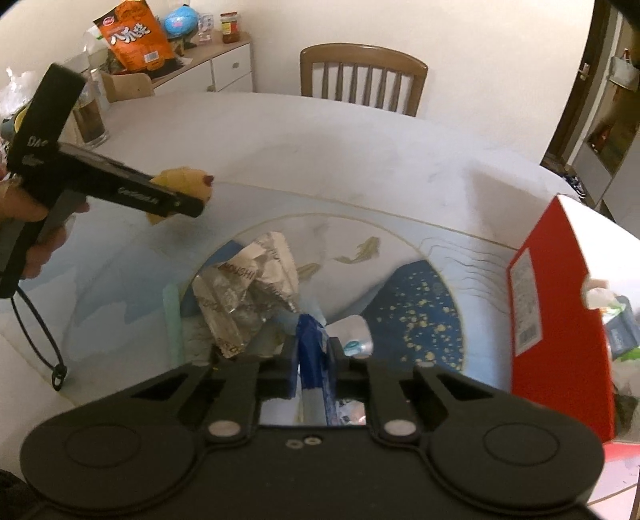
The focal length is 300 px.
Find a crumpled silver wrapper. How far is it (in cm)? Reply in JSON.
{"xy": [248, 288], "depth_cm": 20.4}
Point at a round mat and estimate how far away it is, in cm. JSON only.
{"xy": [416, 316], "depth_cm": 24.2}
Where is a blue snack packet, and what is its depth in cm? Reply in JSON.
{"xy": [311, 354], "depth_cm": 13.1}
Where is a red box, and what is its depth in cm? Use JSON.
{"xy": [556, 320], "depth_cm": 16.5}
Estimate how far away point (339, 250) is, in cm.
28.3
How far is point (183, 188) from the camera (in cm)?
24.9
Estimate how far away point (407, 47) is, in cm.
80.9
